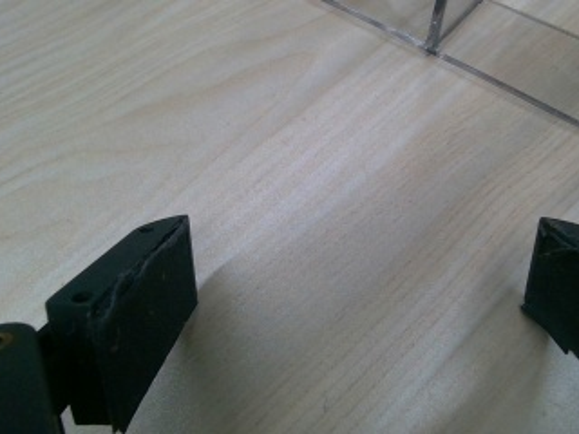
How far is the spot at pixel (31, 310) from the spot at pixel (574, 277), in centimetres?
~12.7 cm
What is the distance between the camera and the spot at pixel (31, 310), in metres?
0.109 m, roughly.
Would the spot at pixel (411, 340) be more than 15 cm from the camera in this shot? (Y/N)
N
